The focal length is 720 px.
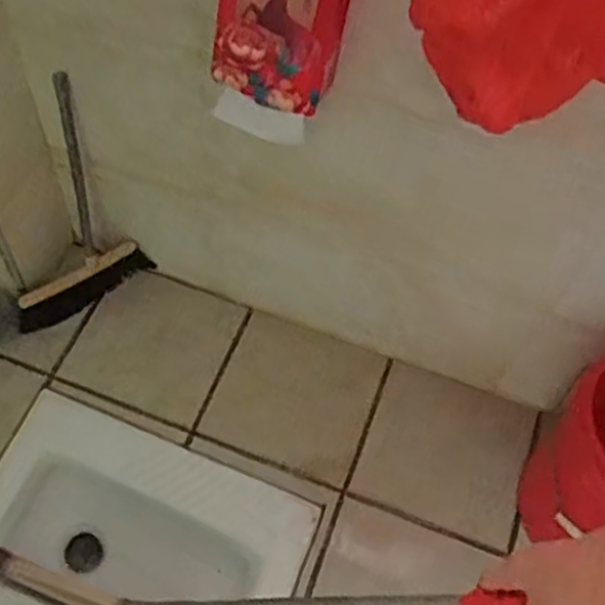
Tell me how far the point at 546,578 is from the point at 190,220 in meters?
0.988

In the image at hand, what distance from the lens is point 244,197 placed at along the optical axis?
128.2 centimetres

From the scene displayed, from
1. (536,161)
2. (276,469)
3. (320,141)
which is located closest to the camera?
(536,161)

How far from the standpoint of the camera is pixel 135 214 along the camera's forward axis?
1.401 metres

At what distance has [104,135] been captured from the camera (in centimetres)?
126.3

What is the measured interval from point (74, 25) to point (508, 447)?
1093 mm

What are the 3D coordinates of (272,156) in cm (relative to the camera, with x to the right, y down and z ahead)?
(-4.9, -23.6, 117.2)

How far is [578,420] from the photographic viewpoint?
105.9 cm

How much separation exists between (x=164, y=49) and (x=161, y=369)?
0.610 metres

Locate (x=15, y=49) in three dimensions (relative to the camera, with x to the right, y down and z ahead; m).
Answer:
(-0.461, -0.406, 1.142)

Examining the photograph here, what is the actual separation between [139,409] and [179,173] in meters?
0.455

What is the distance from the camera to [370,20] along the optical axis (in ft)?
2.921

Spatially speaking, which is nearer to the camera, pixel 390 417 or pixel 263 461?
pixel 263 461

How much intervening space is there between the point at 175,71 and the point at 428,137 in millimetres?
399

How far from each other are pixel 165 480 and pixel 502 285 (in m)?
0.689

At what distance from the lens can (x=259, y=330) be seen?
1479 millimetres

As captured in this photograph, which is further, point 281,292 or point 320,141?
point 281,292

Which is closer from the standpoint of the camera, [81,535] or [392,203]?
[392,203]

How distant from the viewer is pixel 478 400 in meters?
1.442

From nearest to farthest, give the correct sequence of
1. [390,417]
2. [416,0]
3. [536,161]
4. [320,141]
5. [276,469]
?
[416,0] < [536,161] < [320,141] < [276,469] < [390,417]

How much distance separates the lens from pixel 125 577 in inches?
54.59

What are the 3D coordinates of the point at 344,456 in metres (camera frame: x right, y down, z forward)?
(0.083, 0.308, 1.433)

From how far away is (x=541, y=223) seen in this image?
3.559 ft
